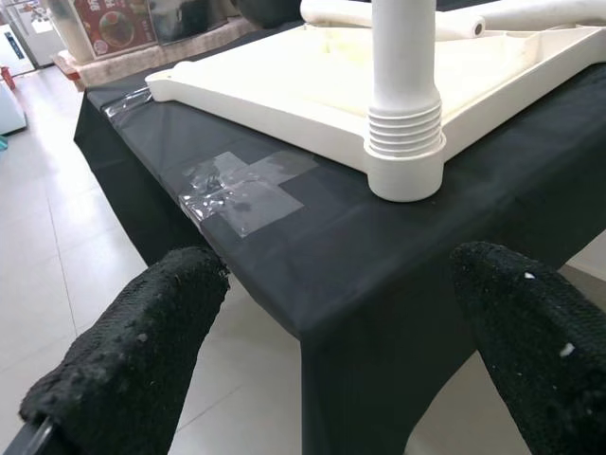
For this image, is the camera closer to the spot at pixel x=115, y=73 or not, when compared with the spot at pixel x=465, y=131? Return a boolean.
Answer: false
Distance to the spot at pixel x=211, y=154 exceeds distance to the spot at pixel x=500, y=334 by how much? Measure in centimeters. Roughly is fine. Digits only.
Answer: 33
what depth is the spot at pixel x=214, y=118 at
Measure in centimeters. Roughly is fine. Digits only.
Answer: 51
Tell me how far into the scene the spot at pixel x=375, y=137 sits, measured from the camera. Measure in centimeters. Roughly is fine. Digits only.
Answer: 27
I want to know how far the spot at pixel x=152, y=427 is from the camera. Measure in centimeters. Roughly is fine. Digits only.
Answer: 7
what's the real distance the spot at pixel x=152, y=427 to the spot at pixel x=500, y=334
Measure in centimeters. Roughly is fine. Digits only.
Answer: 7
